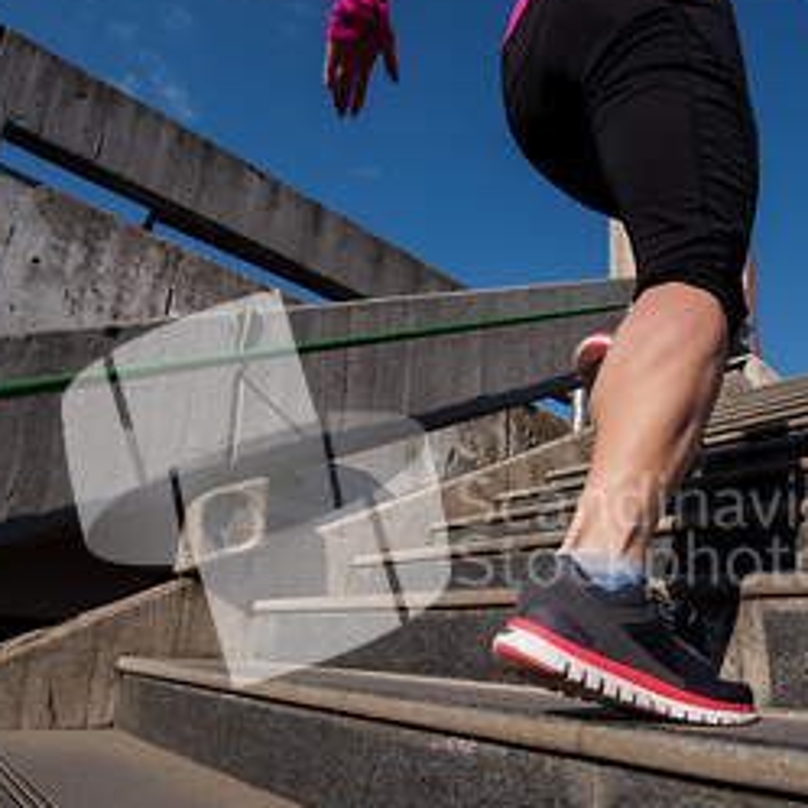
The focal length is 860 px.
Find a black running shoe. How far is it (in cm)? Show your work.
Pixel: (614, 650)
Edge pixels: (514, 611), (754, 709)
Size in the image = sqrt((754 - 514)^2 + (709 - 611)^2) = 259 px
Physical size: about 26.4 cm
Distance = focal length * physical size / size in the image = 860 * 26.4 / 259 = 87.7 cm
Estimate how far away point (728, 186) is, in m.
0.970
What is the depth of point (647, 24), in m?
0.989
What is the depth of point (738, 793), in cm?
71.3
